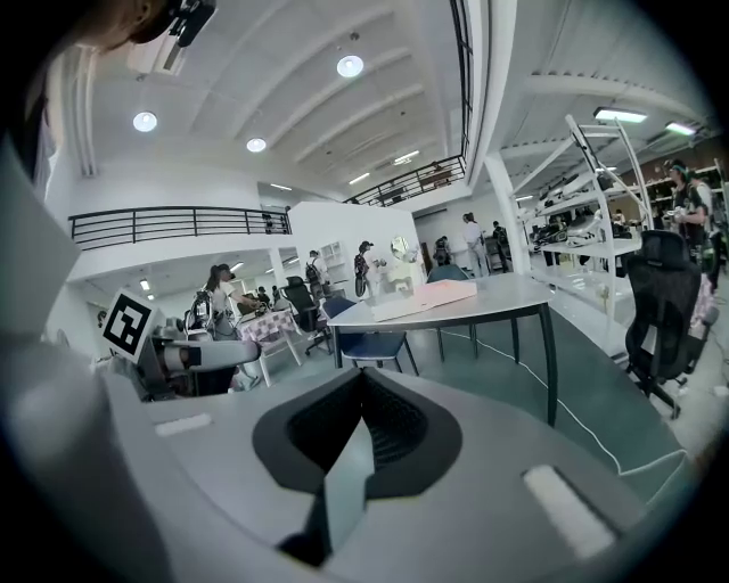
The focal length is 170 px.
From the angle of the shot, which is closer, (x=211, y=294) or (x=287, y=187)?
(x=211, y=294)

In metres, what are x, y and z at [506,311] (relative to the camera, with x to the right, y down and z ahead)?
(0.521, 0.093, 0.527)

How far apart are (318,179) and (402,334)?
7871mm

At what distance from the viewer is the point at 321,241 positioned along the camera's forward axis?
196.93 inches

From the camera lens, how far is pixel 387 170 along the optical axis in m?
7.103

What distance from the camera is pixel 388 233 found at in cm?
409.8

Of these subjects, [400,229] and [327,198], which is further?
[327,198]

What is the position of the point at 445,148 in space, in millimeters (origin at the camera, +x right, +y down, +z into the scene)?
(3149, -5352, 5271)

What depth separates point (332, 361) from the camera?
6.511ft

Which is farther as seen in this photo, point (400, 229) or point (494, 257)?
point (494, 257)

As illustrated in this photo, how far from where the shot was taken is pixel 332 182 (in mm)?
7403

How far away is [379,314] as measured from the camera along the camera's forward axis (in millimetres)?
887

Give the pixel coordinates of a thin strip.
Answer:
(350, 478)

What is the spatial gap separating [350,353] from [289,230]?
232.34 inches

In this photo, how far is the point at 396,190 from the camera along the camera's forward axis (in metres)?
5.340

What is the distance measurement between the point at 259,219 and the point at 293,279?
397.6cm

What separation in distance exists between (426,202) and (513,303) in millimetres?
5061

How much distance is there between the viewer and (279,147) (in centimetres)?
494.9
